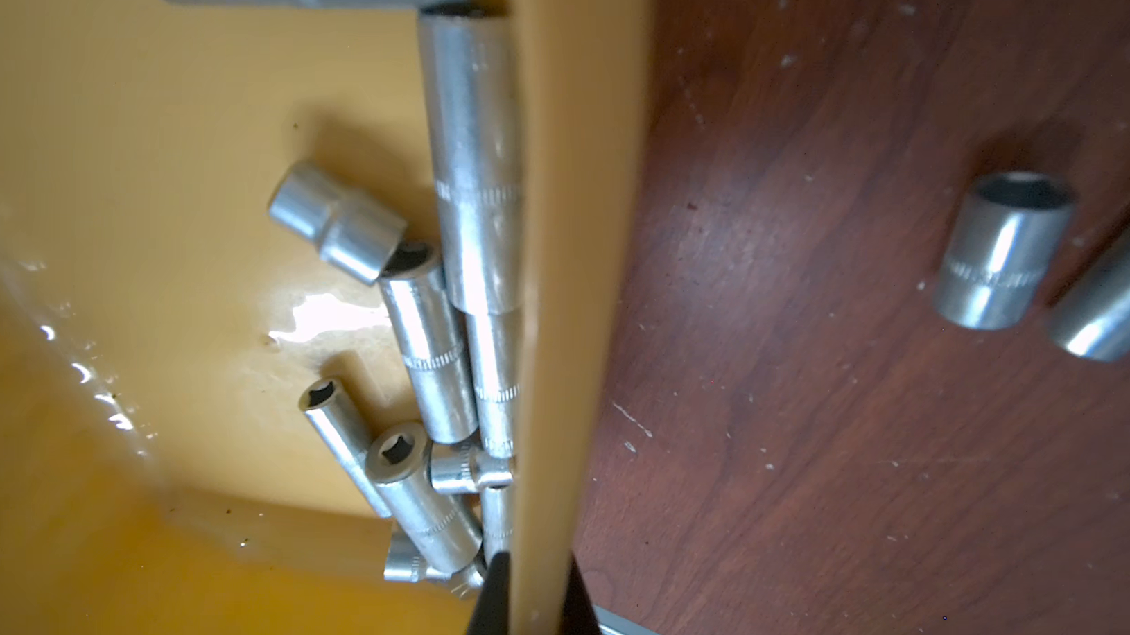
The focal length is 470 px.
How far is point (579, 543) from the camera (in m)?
0.24
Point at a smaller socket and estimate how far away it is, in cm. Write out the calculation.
Position in the image: (330, 212)
Opposite edges: (317, 252), (354, 188)
Apparent span = sqrt((354 - 317)^2 + (252 - 188)^2) = 74 px
Real span ≈ 1.5 cm
Distance = focal length * real span / apparent span = 470 * 1.5 / 74 = 9.5 cm
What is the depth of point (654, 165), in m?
0.11
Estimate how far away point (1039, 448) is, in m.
0.11
